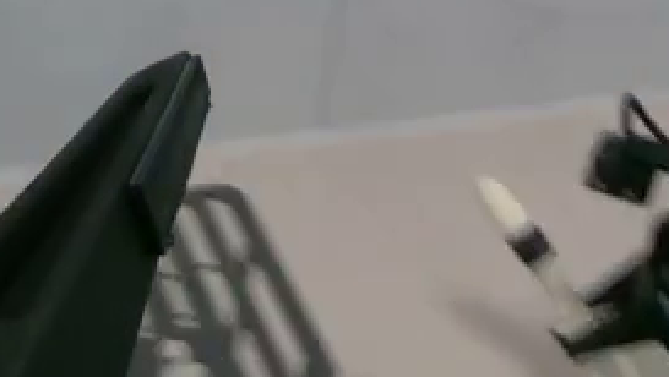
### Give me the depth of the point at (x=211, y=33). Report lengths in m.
About 0.820 m from the camera.

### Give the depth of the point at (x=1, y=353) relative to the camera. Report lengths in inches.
I'd say 3.2 in.

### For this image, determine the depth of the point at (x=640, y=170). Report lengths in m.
About 0.486 m.

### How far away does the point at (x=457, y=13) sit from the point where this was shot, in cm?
Looks like 93.3 cm.

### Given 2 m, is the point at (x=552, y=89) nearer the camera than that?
yes

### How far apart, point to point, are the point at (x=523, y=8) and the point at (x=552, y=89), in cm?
That's roughly 15.5 cm.

